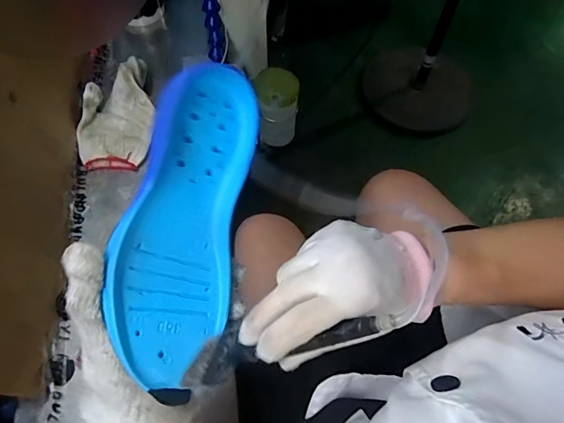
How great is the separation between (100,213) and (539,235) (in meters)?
0.499

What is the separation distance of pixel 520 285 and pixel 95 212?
0.494 metres

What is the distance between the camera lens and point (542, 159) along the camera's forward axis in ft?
5.133

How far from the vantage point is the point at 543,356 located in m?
0.256

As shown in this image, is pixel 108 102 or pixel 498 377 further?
pixel 108 102

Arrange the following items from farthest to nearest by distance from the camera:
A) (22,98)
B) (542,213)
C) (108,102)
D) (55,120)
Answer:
(542,213)
(108,102)
(55,120)
(22,98)

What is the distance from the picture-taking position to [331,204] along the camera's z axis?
39.5cm

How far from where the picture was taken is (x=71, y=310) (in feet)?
0.952

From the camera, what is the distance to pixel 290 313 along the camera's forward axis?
258 mm

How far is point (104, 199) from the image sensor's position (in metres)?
0.576

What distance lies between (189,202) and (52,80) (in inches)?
15.10

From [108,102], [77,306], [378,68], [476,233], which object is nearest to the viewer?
[77,306]

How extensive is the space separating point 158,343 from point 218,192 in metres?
0.121

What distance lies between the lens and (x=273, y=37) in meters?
1.636

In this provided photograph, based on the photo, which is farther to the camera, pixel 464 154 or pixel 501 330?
pixel 464 154

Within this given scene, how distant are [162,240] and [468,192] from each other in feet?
4.365

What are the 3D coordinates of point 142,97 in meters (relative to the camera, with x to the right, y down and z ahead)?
(-0.201, -0.165, 0.619)

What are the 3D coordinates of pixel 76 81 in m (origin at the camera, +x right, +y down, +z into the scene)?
(-0.302, -0.192, 0.631)

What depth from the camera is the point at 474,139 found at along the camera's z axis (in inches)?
60.18

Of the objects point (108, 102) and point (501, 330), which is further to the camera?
point (108, 102)

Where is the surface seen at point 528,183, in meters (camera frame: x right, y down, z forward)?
(0.814, -0.091, 1.414)

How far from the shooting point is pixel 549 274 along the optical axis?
1.046ft

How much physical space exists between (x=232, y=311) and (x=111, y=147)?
37.4 centimetres
